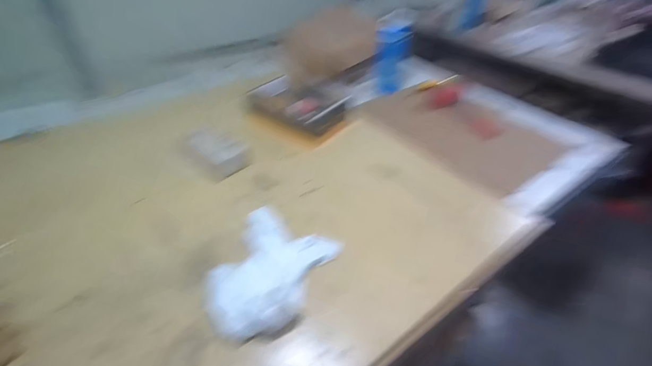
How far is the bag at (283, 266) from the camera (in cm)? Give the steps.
Edges: (311, 235), (239, 341)
Physical size ≈ 25.8 cm
Apparent size = √((311 - 239)² + (341 - 235)²) = 128 px
Focal length ≈ 320 px
Depth = focal length × physical size / apparent size = 320 × 25.8 / 128 = 64.5 cm
